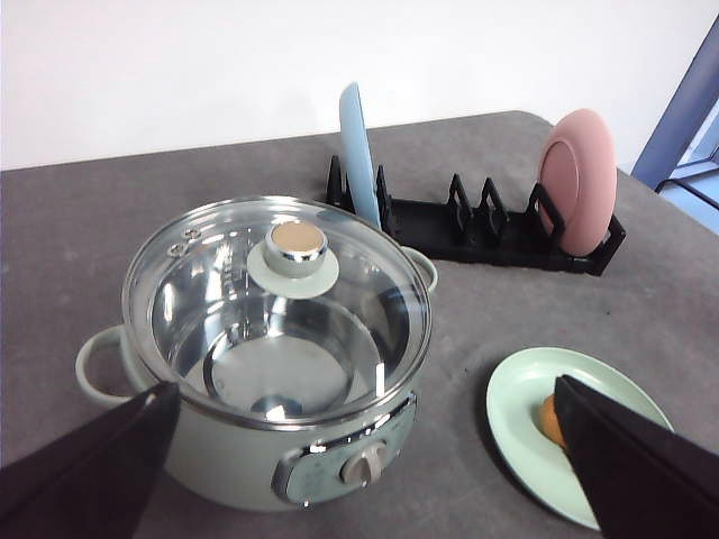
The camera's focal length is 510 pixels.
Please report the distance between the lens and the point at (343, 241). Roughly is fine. around 50 cm
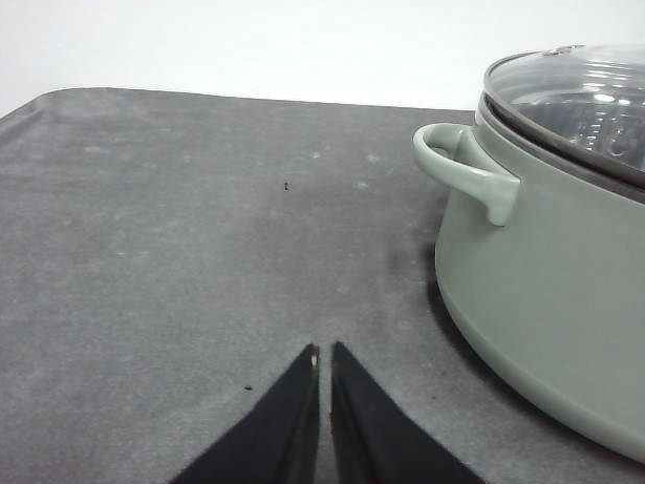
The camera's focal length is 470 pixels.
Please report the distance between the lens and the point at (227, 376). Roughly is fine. around 27 cm
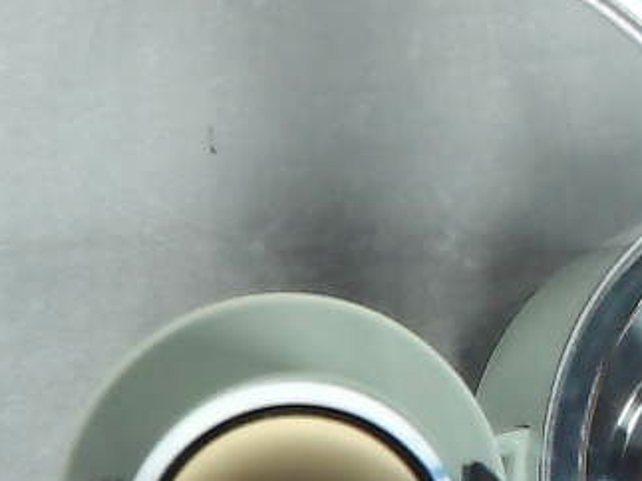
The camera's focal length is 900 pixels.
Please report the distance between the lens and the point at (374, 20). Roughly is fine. around 49 cm
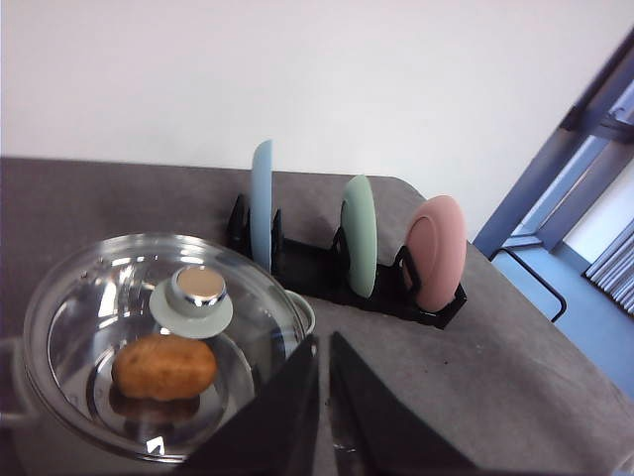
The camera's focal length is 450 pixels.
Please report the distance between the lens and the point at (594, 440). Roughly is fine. around 74 cm
